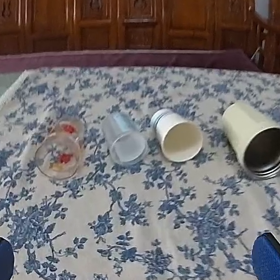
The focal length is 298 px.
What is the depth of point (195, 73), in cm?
82.7
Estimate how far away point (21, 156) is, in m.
0.49
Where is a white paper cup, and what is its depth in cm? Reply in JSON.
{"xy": [178, 136], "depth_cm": 46.7}
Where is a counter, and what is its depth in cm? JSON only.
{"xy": [134, 261], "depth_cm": 32.6}
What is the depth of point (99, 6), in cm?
137.2
